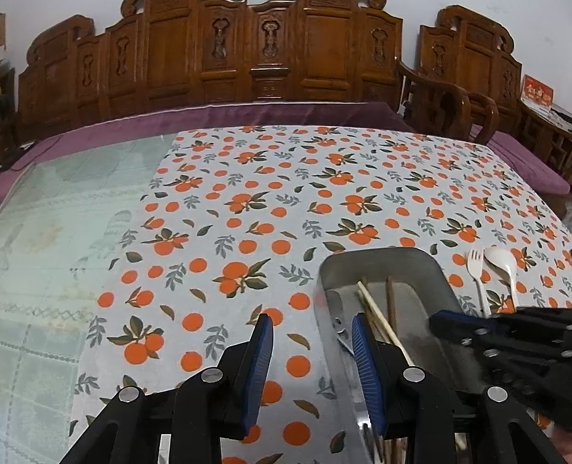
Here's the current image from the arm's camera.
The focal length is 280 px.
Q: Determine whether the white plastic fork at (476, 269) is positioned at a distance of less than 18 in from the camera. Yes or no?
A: Yes.
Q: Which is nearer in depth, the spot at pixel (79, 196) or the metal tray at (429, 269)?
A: metal tray at (429, 269)
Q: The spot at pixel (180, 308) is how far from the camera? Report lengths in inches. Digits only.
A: 10.8
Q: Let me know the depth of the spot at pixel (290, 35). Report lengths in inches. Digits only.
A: 40.6
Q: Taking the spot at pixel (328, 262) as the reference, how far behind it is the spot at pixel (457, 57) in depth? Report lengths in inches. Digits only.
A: 30.8
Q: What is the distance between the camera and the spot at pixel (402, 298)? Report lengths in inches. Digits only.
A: 11.1
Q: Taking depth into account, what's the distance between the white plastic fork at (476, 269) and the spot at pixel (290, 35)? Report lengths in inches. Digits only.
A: 46.9
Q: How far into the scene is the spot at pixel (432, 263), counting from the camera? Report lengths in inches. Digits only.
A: 10.1
